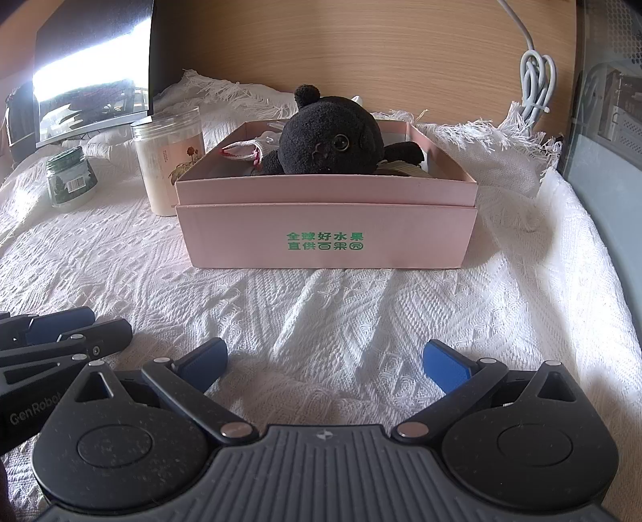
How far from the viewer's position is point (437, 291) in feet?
0.61

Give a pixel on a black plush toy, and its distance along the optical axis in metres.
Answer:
[329,141], 0.168 metres

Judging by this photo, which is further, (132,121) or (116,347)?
(132,121)

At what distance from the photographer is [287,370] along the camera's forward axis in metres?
0.14

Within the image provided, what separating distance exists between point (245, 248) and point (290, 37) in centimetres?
34.0

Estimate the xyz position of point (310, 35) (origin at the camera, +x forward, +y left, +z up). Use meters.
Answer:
(0.324, 0.014, 0.323)

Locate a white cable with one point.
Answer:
(536, 80)

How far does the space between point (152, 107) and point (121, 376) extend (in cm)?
43.8

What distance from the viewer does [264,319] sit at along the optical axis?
17.3 centimetres

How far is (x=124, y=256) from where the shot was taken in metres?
0.23

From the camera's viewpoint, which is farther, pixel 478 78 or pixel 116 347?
pixel 478 78

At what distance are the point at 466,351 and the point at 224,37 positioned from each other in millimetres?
517

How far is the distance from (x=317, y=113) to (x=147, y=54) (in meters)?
0.36

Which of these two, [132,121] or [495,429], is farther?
[132,121]

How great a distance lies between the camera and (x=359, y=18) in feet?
0.97

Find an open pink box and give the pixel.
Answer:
(329,237)

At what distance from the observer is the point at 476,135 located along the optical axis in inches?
11.38

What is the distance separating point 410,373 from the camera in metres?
0.14

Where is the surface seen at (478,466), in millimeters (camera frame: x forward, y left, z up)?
(40, -29, -37)

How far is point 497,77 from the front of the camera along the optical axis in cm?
28.4
